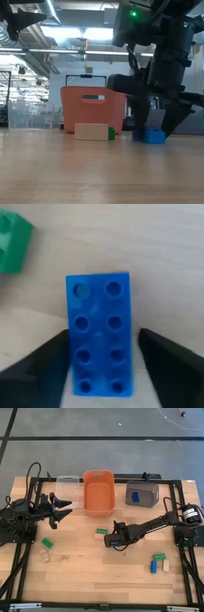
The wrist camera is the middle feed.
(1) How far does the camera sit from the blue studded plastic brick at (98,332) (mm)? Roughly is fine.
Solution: About 93 millimeters.
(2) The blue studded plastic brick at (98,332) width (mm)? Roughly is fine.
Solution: About 31 millimeters.
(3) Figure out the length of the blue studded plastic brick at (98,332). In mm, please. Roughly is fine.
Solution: About 63 millimeters.
